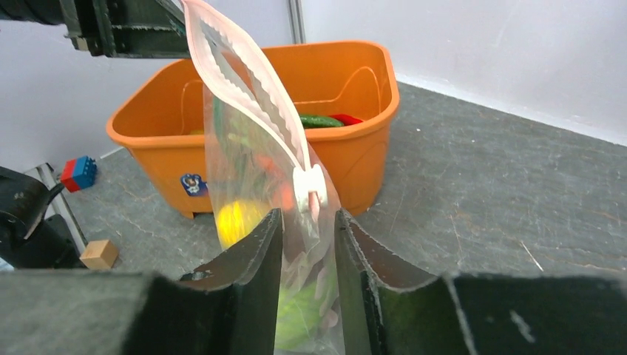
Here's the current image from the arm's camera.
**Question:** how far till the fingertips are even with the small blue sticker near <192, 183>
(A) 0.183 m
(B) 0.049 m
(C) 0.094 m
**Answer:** (A)

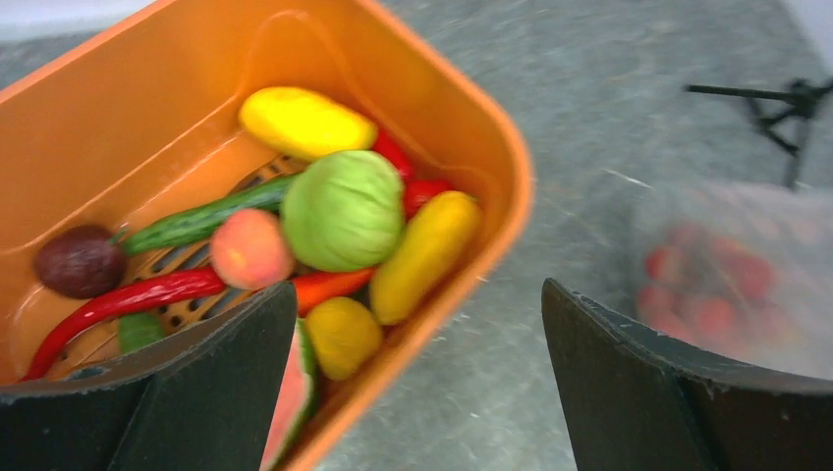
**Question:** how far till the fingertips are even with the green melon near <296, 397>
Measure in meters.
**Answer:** 0.012 m

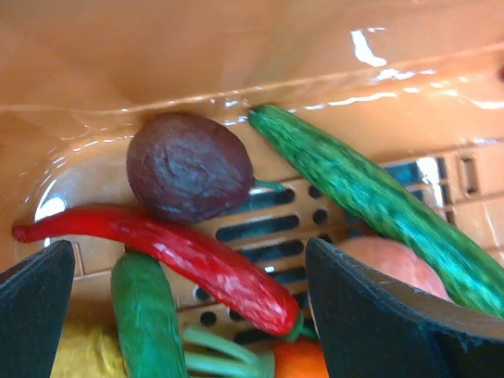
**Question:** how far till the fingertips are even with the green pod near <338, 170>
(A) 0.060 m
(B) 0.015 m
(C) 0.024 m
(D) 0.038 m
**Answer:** (A)

